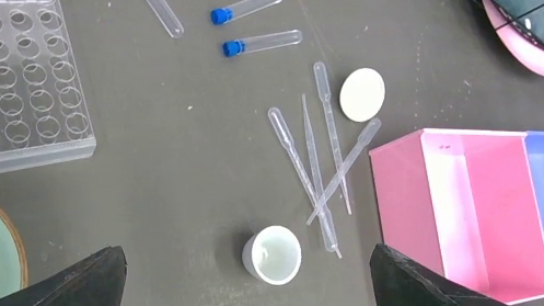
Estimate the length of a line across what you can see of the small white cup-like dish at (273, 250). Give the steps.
Real size ≈ 4.8 cm
Opposite edges: (248, 241), (299, 267)
Apparent size = sqrt((299 - 248)^2 + (267 - 241)^2) = 57 px
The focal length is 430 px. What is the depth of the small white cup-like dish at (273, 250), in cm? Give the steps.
Distance = focal length * real size / apparent size = 430 * 4.8 / 57 = 36.2 cm
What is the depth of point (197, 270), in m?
0.35
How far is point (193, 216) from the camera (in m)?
0.35
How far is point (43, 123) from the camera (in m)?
0.29
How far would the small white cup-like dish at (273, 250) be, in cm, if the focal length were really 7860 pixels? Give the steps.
Distance = focal length * real size / apparent size = 7860 * 4.8 / 57 = 661.9 cm
